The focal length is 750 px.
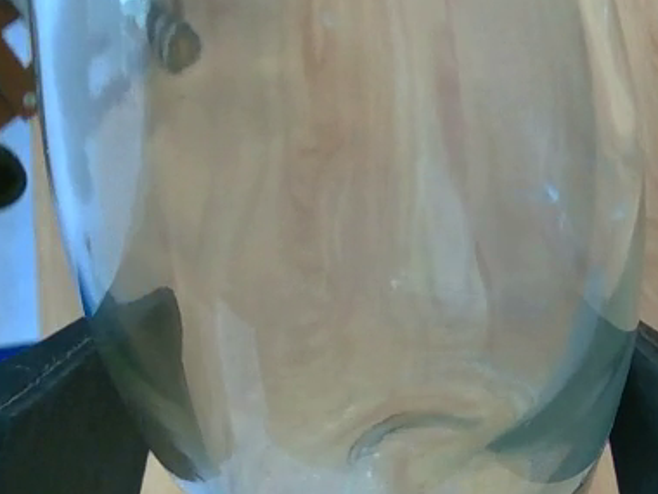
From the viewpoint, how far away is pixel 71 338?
0.401ft

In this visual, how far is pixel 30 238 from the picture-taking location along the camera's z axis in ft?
2.15

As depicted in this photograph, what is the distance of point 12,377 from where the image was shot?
0.342 feet

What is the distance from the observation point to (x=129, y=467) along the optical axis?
127 millimetres

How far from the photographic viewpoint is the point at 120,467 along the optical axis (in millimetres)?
122

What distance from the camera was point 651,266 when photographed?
0.28 m
